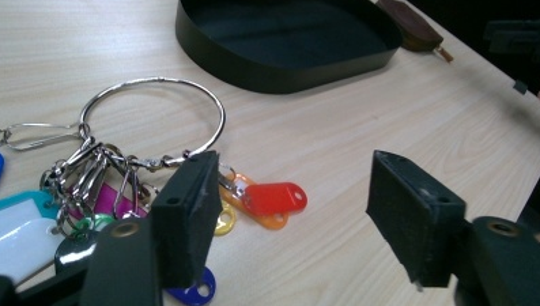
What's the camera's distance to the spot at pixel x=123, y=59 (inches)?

Its depth is about 8.8in.

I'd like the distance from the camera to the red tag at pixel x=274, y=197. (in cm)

The camera is 18.4cm from the red tag at pixel x=274, y=197.

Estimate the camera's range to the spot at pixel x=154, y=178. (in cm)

The camera is 17.3cm from the spot at pixel x=154, y=178.

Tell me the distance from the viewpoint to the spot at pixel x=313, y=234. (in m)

0.187m, roughly.

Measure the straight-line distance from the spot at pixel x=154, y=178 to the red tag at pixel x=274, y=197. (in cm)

I'd say 7.3cm.

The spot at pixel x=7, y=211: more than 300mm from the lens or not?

no

